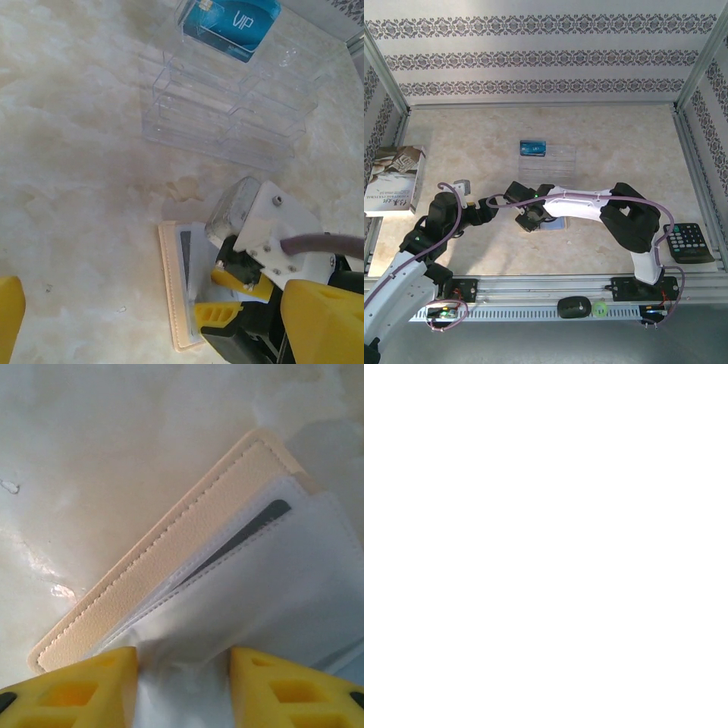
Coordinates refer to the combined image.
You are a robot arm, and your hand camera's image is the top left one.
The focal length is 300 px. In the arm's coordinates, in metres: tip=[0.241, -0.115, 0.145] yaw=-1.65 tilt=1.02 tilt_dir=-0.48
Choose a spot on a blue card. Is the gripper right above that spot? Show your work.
Blue card: at (231, 23)
Going straight down, the gripper lands at: (44, 310)
Gap right in the picture ≈ 0.106 m
Gap up in the picture ≈ 0.243 m
Picture right, in the arm's axes = (cos(yaw), sin(yaw)) = (cos(-1.65), sin(-1.65)) = (-0.079, -0.997)
Picture up, in the arm's axes = (-sin(yaw), cos(yaw)) = (0.997, -0.079)
Move = gap right × picture right + gap up × picture up = 0.106 × (-0.079, -0.997) + 0.243 × (0.997, -0.079) = (0.234, -0.125) m
Goal = tip + move = (0.241, -0.115) + (0.234, -0.125) = (0.475, -0.240) m
Distance to move = √(0.234² + (-0.125)²) = 0.265 m
Lined up (within 0.02 m)? 0.265 ≥ 0.02, so no
